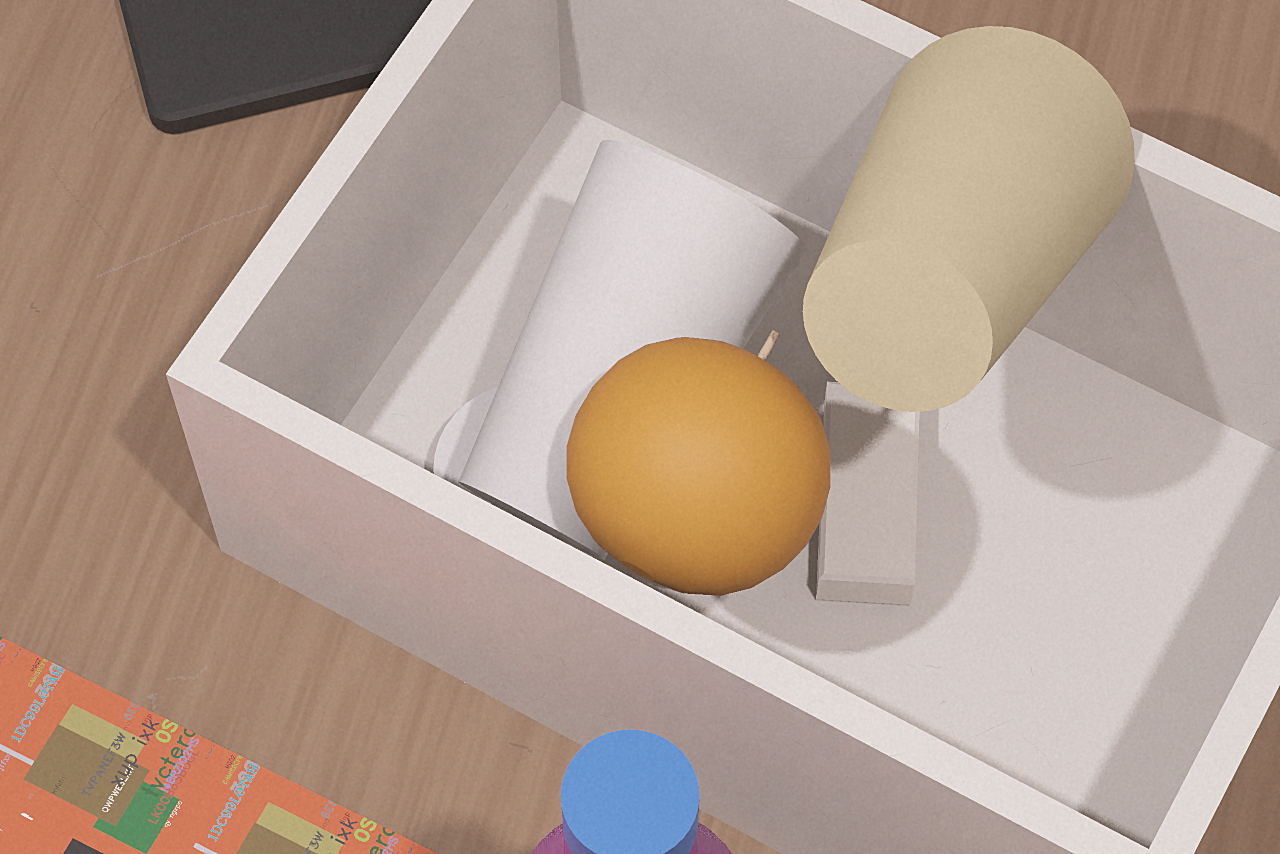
- From the spot at <49, 753>, how far is the cup near <615, 301>? (in cm)
= 21.1
- How far away does the cup near <615, 301> sit from the point where this was shot? (in cm)
= 85.5
- 190cm: is the block near <868, 502> farther than that from the camera?
= No.
- the depth at the spot at <1114, 632>? (in cm)
= 92.0
- Please tell me whether the spot at <647, 461> or the spot at <1005, 569> is farther from the camera.
= spot at <1005, 569>
